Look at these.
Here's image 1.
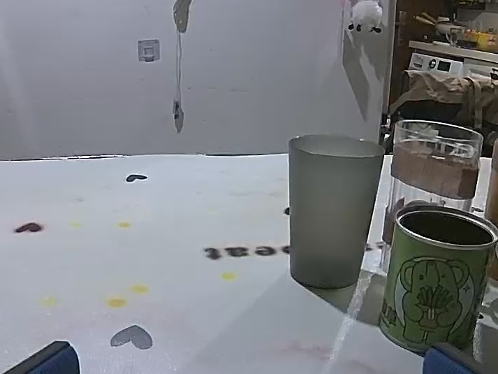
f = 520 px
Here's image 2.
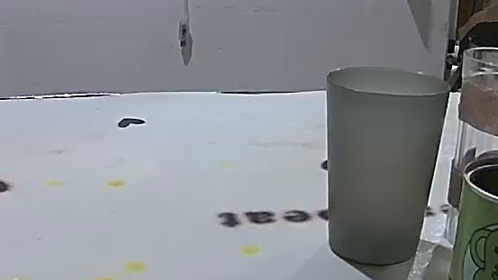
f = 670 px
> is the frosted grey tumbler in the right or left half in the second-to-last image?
right
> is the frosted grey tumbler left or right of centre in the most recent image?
right
